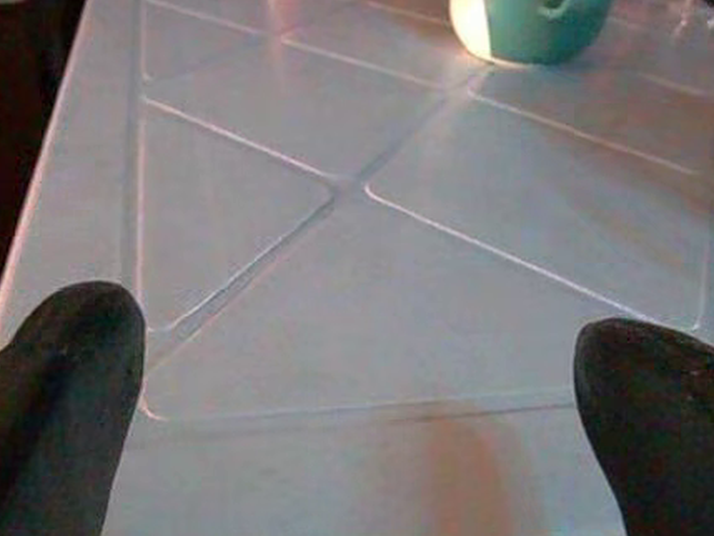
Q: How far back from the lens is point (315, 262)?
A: The camera sees point (315, 262) at a depth of 18.3 cm.
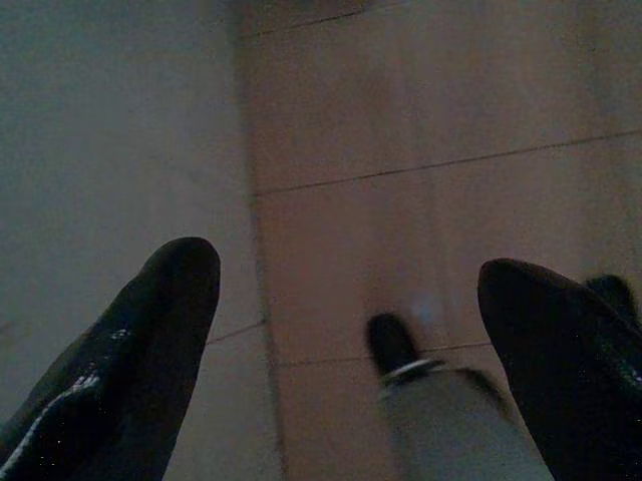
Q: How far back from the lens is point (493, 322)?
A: The camera sees point (493, 322) at a depth of 9.5 cm.
